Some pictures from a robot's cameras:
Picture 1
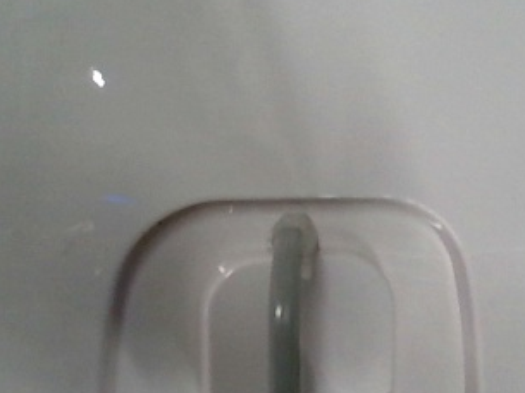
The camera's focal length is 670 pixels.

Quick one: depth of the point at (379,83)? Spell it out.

Sixteen centimetres

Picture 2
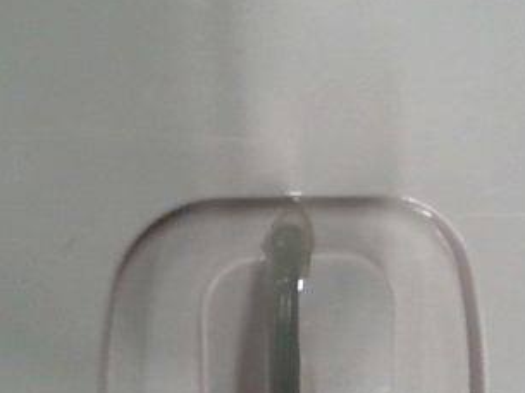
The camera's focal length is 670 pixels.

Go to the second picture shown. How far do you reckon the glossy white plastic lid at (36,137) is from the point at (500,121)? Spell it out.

Eleven centimetres

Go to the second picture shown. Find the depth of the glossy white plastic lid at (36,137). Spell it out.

Sixteen centimetres

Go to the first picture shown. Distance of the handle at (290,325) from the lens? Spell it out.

Fifteen centimetres

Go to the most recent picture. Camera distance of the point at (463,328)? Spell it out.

Seventeen centimetres

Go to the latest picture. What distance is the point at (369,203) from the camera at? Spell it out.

Sixteen centimetres

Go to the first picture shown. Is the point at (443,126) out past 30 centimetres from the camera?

Nope

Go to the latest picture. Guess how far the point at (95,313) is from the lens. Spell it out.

Sixteen centimetres

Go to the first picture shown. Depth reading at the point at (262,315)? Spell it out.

Sixteen centimetres

